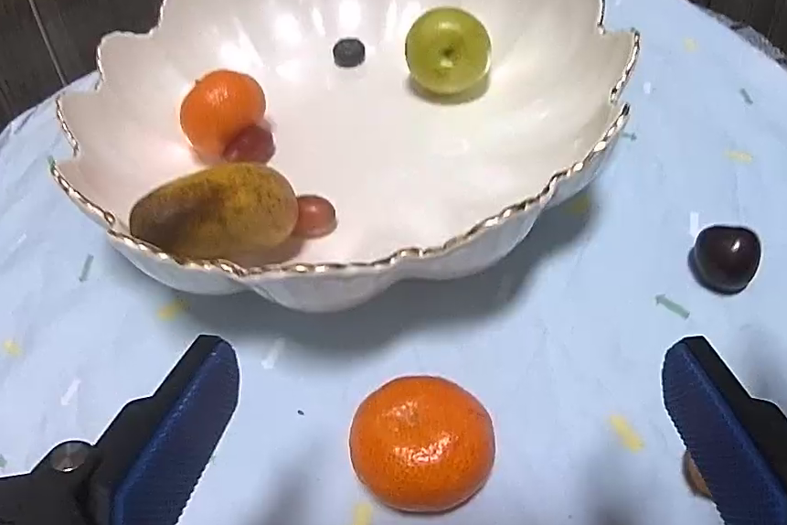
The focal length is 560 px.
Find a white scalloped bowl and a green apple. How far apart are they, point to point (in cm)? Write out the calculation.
White scalloped bowl: at (547, 196), depth ≈ 18.1 cm
Green apple: at (449, 49), depth ≈ 29.1 cm
Difference in the image plane ≈ 8.1 cm
Depth difference = 29.1 − 18.1 = 11.0 cm
Total distance = √(difference in the image plane² + depth difference²) = √(8.1² + 11.0²) = 13.7 cm
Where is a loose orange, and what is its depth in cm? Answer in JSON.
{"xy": [421, 443], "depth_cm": 15.1}
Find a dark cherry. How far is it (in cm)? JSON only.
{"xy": [726, 257], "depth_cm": 20.7}
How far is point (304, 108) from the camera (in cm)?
31.8
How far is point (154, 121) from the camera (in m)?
0.284
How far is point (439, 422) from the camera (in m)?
0.155
